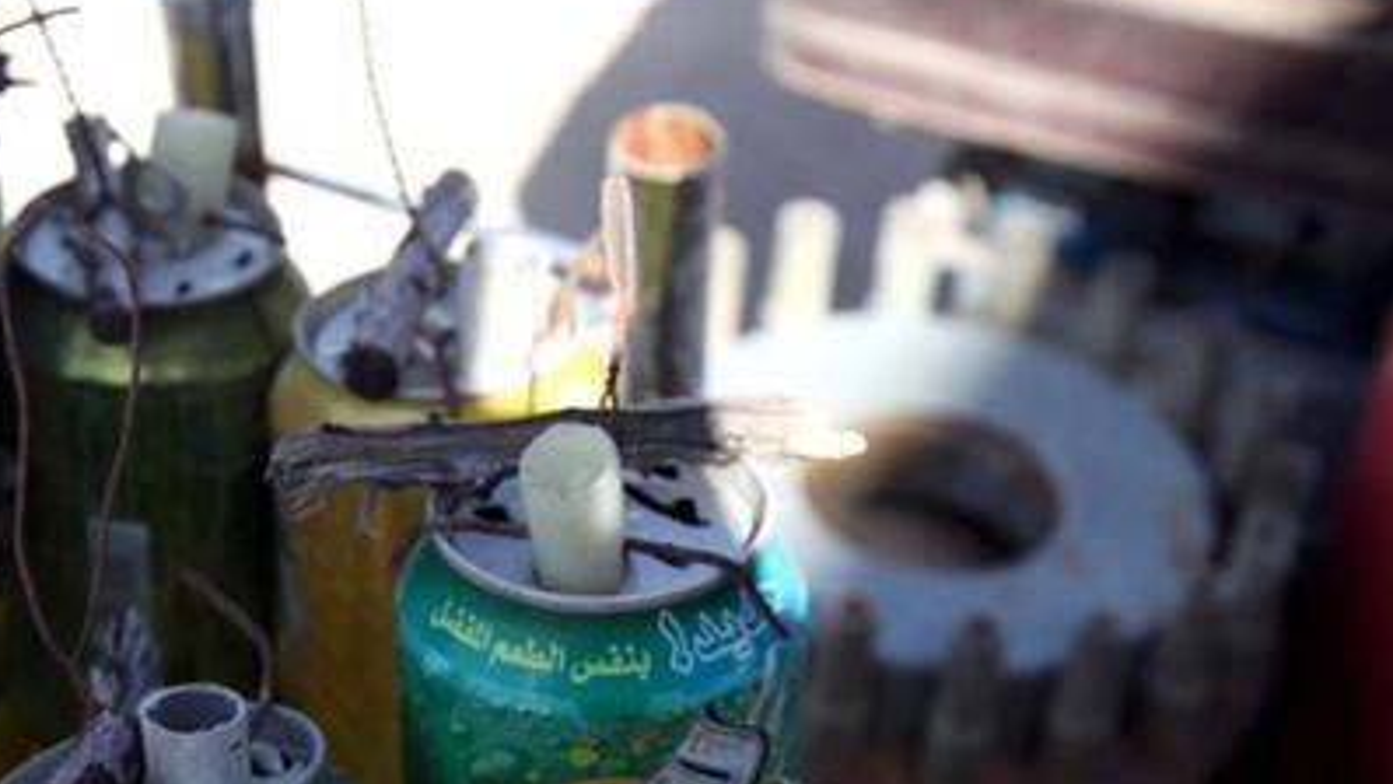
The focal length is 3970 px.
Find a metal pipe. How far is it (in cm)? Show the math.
Location: (670, 246)
Edge pixels: (663, 400), (673, 106)
Size in pixels = √((673 − 663)² + (400 − 106)²) = 294 px
Real size ≈ 5.5 cm
Depth = focal length × real size ÷ size in pixels = 3970 × 5.5 ÷ 294 = 74.3 cm
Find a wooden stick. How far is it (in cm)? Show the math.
Location: (509, 439)
Edge pixels: (271, 467), (859, 439)
Size in pixels = √((859 − 271)² + (467 − 439)²) = 589 px
Real size ≈ 9.7 cm
Depth = focal length × real size ÷ size in pixels = 3970 × 9.7 ÷ 589 = 65.4 cm
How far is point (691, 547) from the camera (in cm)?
64.7
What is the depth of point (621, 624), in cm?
63.4
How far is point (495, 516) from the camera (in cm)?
65.7
